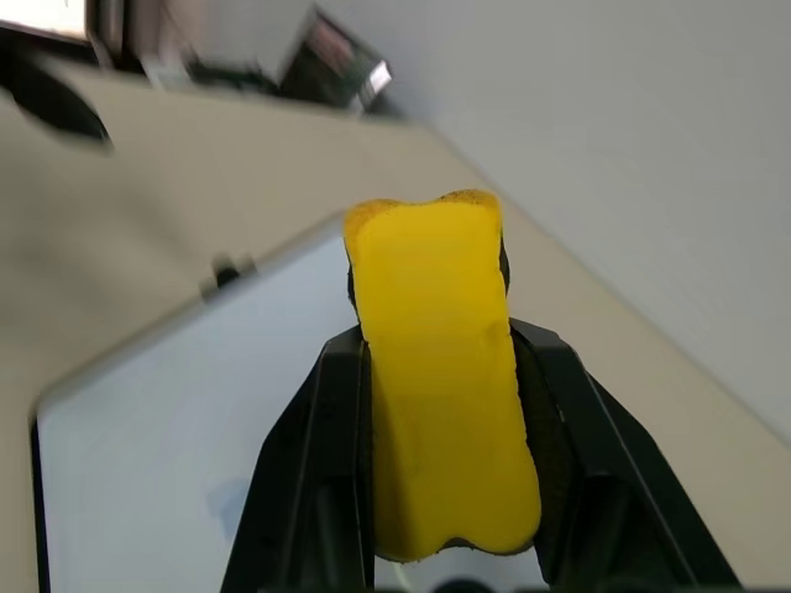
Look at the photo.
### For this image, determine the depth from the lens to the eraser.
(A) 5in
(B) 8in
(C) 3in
C

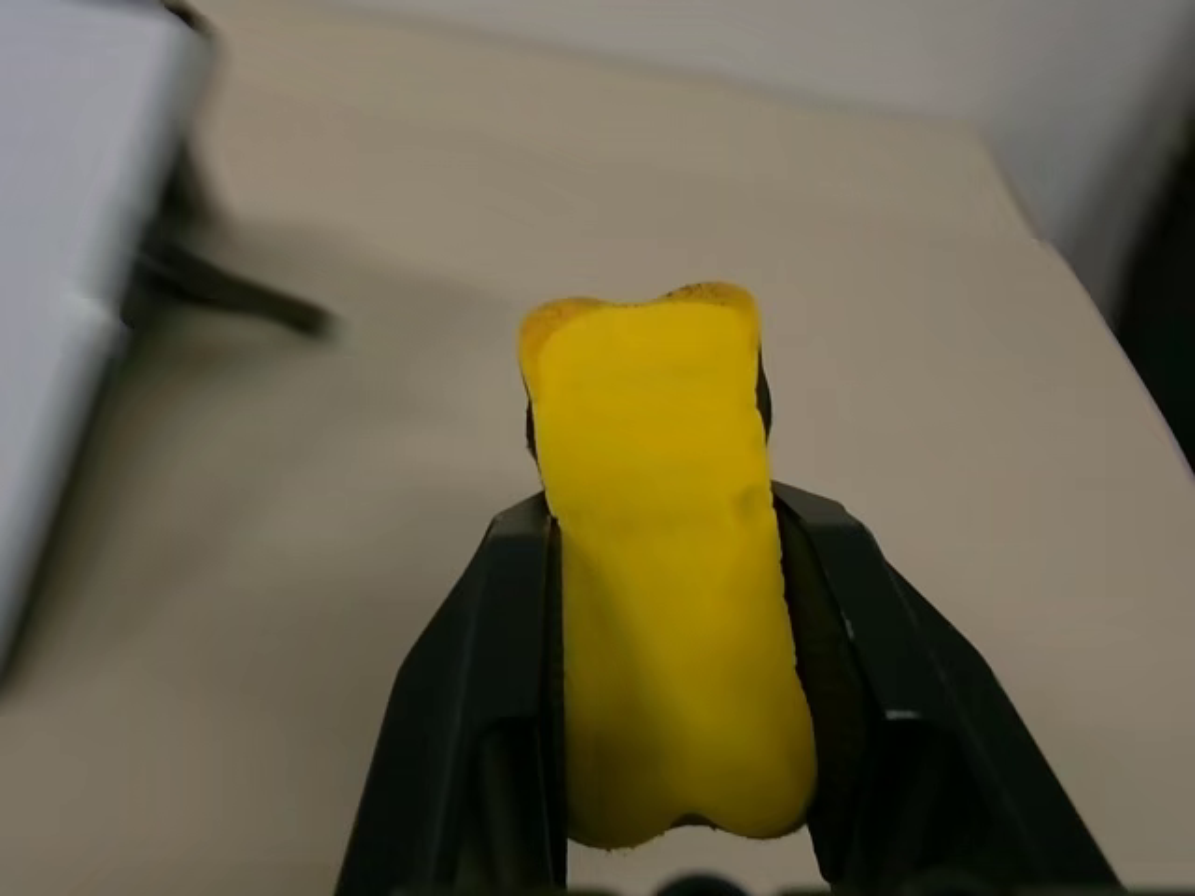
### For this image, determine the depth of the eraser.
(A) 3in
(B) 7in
A

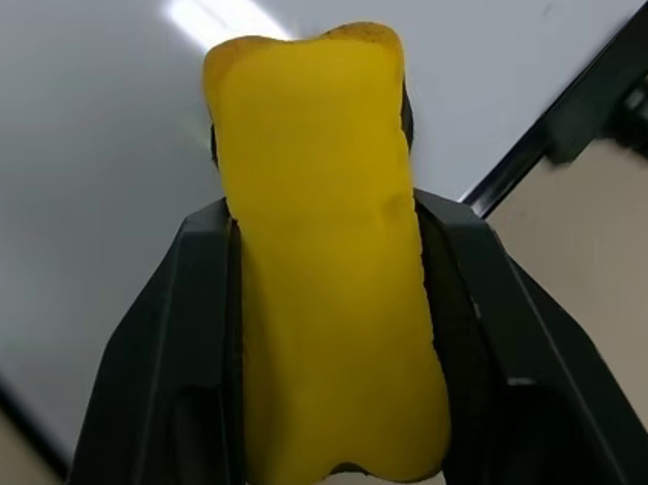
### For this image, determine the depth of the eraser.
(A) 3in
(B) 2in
A

